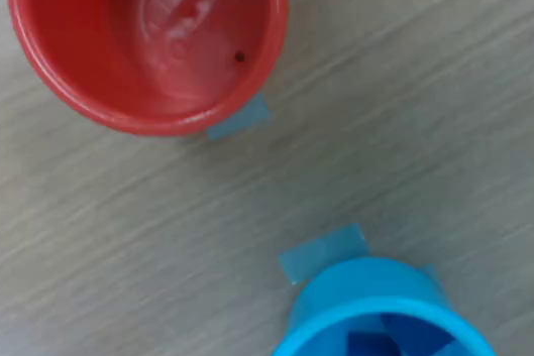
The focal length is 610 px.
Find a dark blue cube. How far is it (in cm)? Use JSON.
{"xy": [418, 338], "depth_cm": 28.2}
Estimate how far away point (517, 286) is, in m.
0.31
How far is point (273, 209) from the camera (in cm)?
30.4
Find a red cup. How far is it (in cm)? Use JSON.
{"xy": [155, 35], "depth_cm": 28.0}
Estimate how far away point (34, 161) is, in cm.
30.0
